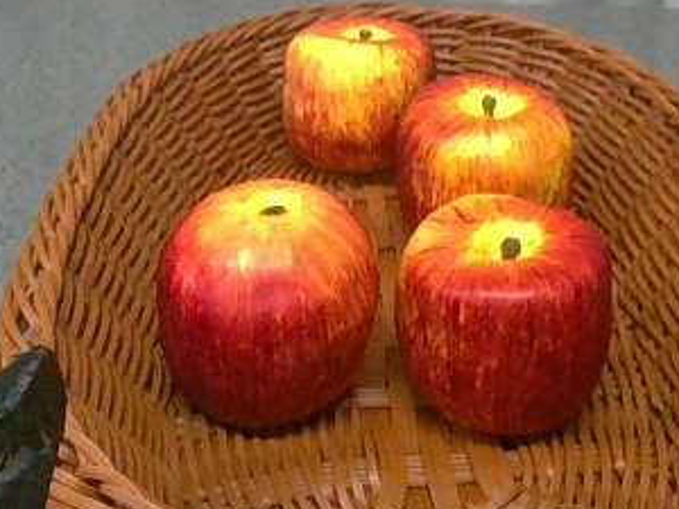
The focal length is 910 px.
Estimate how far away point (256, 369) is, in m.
0.254
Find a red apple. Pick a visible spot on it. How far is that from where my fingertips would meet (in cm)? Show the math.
Where the fingertips would meet: at (424, 361), depth ≈ 10.2 cm
Red apple: at (354, 68), depth ≈ 37.9 cm
Forward = object depth − fingertip depth = 37.9 − 10.2 = 27.7 cm
Right of the fingertips ≈ -0.5 cm
Down from the fingertips ≈ -6.4 cm
Total distance = √(forward² + right² + down²) = √(27.7² + (-0.5)² + (-6.4)²) = 28.4 cm
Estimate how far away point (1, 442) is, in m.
0.083
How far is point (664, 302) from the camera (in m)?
0.312
